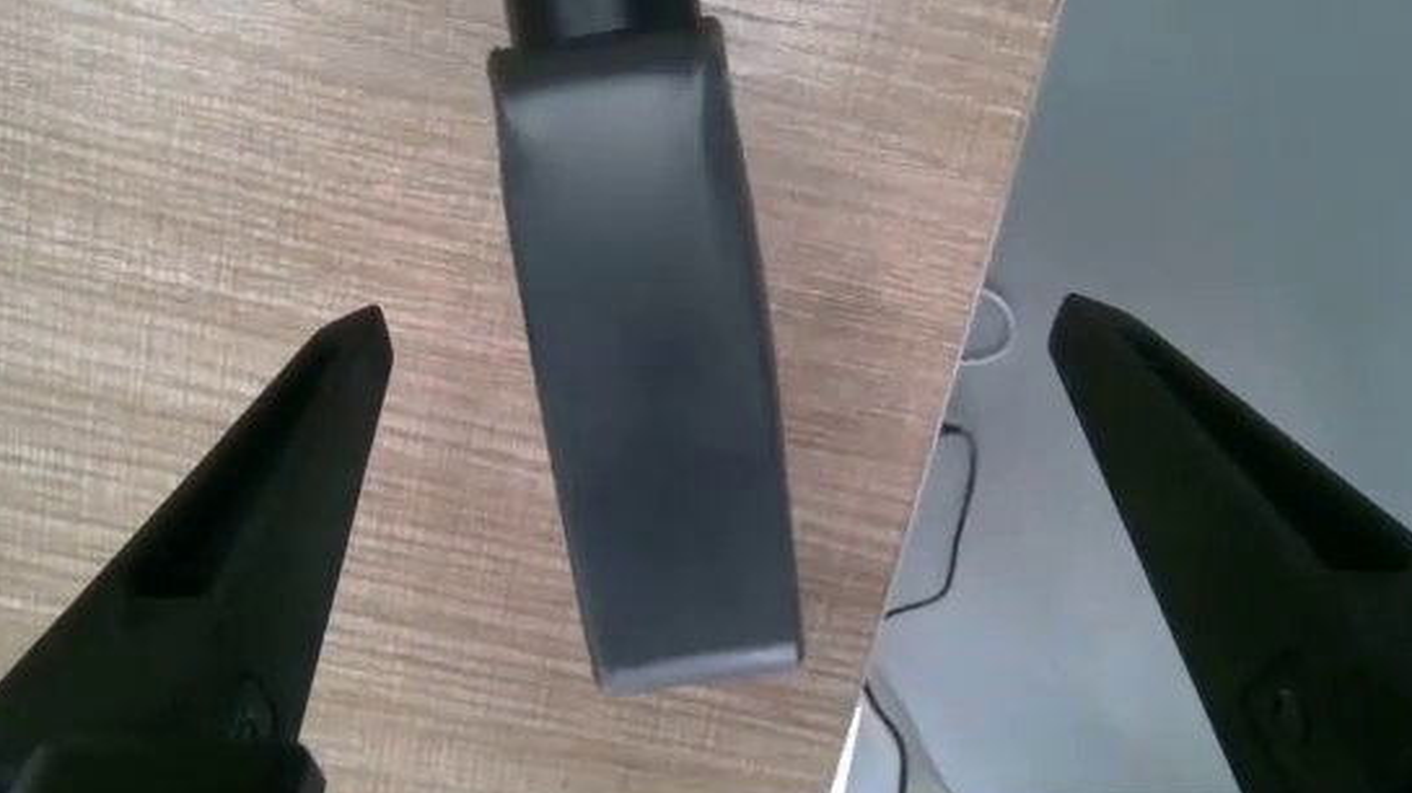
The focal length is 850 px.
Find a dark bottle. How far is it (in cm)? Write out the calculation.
Position in the image: (651, 377)
Opposite edges: (523, 308), (763, 268)
Apparent span = sqrt((763 - 523)^2 + (308 - 268)^2) = 243 px
Real span: about 3.5 cm
Distance = focal length * real span / apparent span = 850 * 3.5 / 243 = 12.2 cm
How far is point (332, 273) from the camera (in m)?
0.183
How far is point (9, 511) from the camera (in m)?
0.192
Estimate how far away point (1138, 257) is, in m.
1.004
